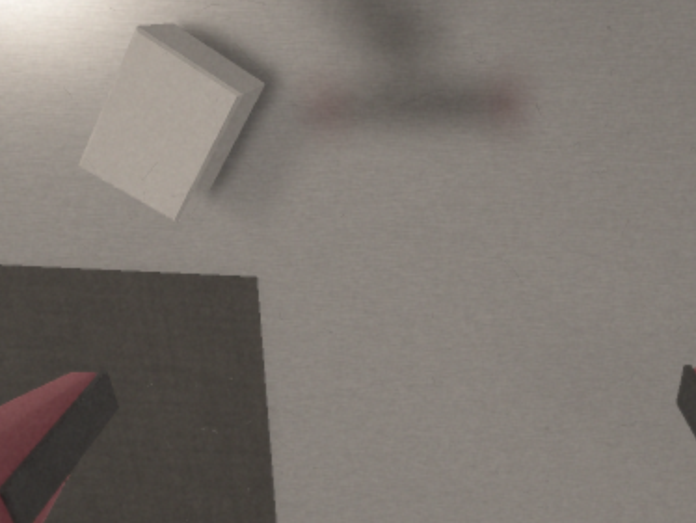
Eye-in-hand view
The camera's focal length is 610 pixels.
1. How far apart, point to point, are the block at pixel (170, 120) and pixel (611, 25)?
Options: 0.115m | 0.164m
0.164m
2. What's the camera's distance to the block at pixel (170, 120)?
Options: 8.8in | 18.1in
8.8in
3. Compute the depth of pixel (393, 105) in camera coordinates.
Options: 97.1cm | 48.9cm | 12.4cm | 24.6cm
24.6cm
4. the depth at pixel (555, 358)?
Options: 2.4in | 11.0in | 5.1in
11.0in
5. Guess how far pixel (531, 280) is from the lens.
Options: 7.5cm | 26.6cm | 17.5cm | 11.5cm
26.6cm
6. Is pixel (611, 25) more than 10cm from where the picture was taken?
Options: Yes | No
Yes
